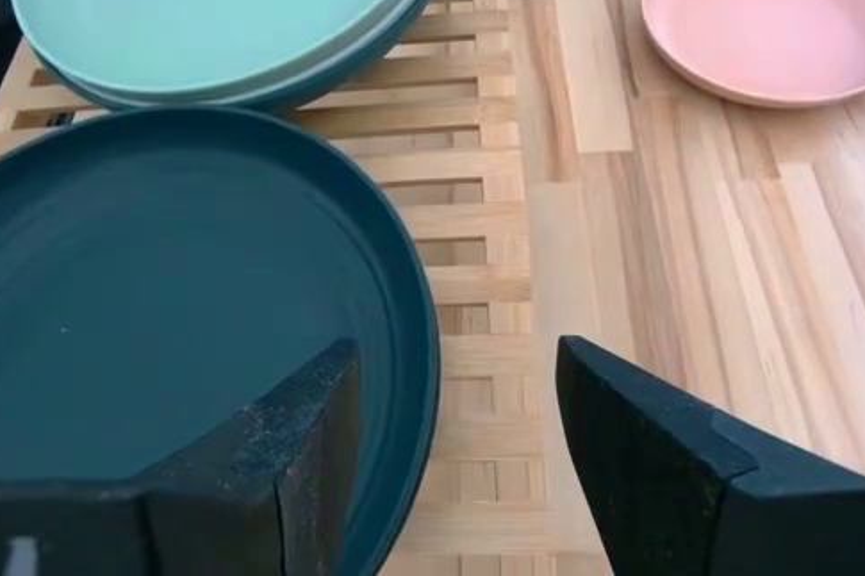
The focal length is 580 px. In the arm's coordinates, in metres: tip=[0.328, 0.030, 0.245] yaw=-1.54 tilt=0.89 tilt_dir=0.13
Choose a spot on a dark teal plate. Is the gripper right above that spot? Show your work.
Dark teal plate: at (140, 270)
Where the gripper would land: (477, 449)
Offset right in the image ≈ -0.116 m
Offset up in the image ≈ 0.061 m
Image right, in the arm's axes = (cos(yaw), sin(yaw)) = (cos(-1.54), sin(-1.54)) = (0.031, -1.000)
Image up, in the arm's axes = (-sin(yaw), cos(yaw)) = (1.000, 0.031)
Move = offset right × image right + offset up × image up = -0.116 × (0.031, -1.000) + 0.061 × (1.000, 0.031) = (0.057, 0.118) m
New position = tip + move = (0.328, 0.030) + (0.057, 0.118) = (0.385, 0.148) m
Length of the move = √(0.057² + 0.118²) = 0.131 m
Lined up (within 0.02 m)? 0.131 ≥ 0.02, so no
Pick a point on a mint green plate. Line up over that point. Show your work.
Mint green plate: at (191, 13)
Where the gripper would land: (477, 449)
Offset right in the image ≈ -0.111 m
Offset up in the image ≈ 0.173 m
Image right, in the arm's axes = (cos(yaw), sin(yaw)) = (cos(-1.54), sin(-1.54)) = (0.031, -1.000)
Image up, in the arm's axes = (-sin(yaw), cos(yaw)) = (1.000, 0.031)
Move = offset right × image right + offset up × image up = -0.111 × (0.031, -1.000) + 0.173 × (1.000, 0.031) = (0.170, 0.116) m
New position = tip + move = (0.328, 0.030) + (0.170, 0.116) = (0.498, 0.146) m
Length of the move = √(0.170² + 0.116²) = 0.206 m
Lined up already (within 0.02 m)? 0.206 ≥ 0.02, so no
